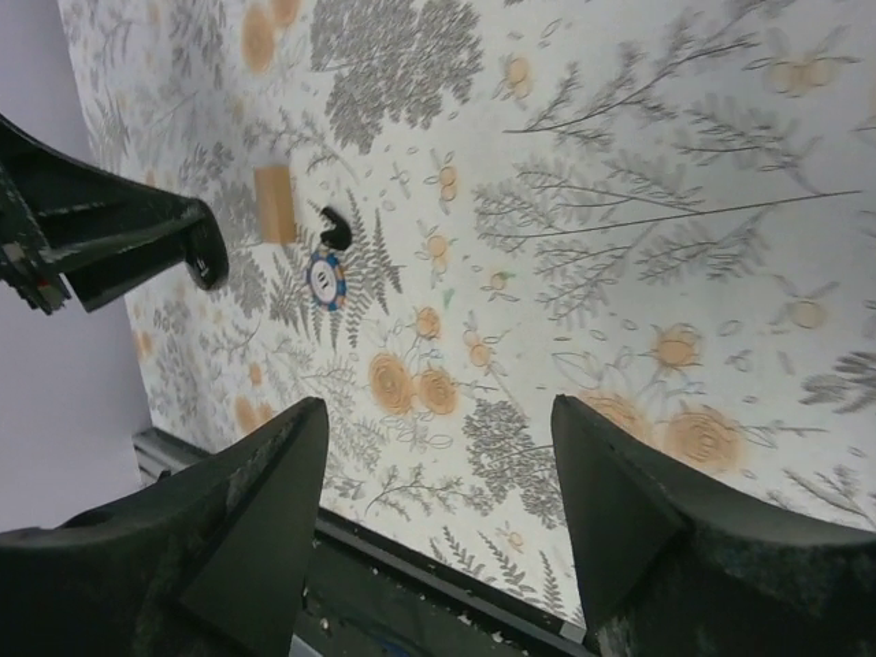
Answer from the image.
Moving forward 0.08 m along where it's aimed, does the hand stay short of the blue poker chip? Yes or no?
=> yes
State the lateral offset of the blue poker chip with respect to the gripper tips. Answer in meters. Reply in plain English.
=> In the left-right direction, the blue poker chip is displaced from the claw by 0.073 m left.
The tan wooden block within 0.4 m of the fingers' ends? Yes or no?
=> yes
